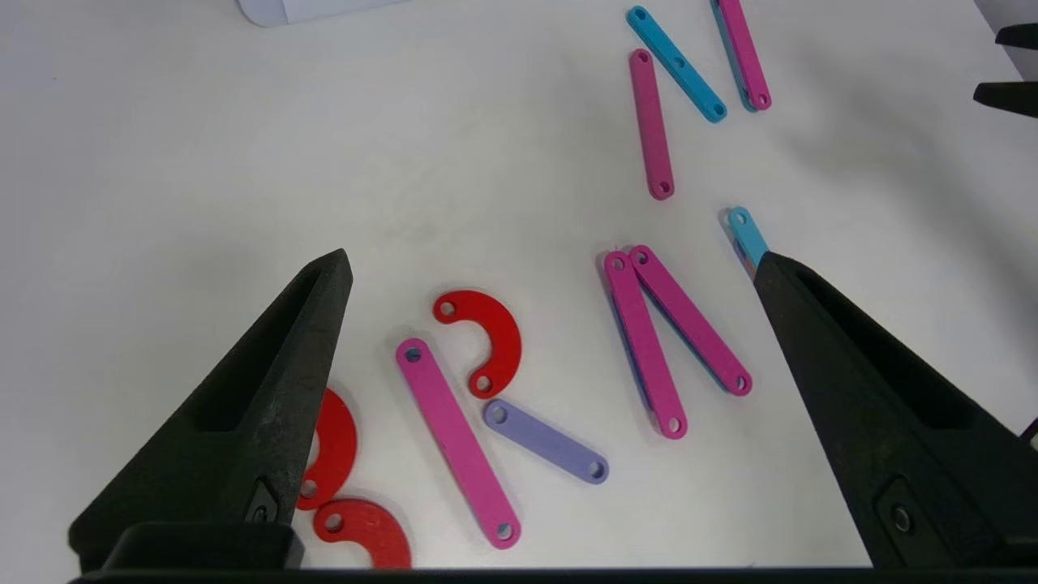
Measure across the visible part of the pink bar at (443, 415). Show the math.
Physical size ≈ 13.0 cm
Edge pixels: (404, 341), (511, 546)
Apparent size = sqrt((511 - 404)^2 + (546 - 341)^2) = 231 px
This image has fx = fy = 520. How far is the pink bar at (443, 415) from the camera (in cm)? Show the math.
Distance from the camera = focal length * physical size / apparent size = 520 * 13.0 / 231 = 29.3 cm
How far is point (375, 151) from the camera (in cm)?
33.8
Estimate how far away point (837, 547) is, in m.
0.36
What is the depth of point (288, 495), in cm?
8.7
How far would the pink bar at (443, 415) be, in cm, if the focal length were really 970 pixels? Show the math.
Distance from the camera = focal length * physical size / apparent size = 970 * 13.0 / 231 = 54.6 cm
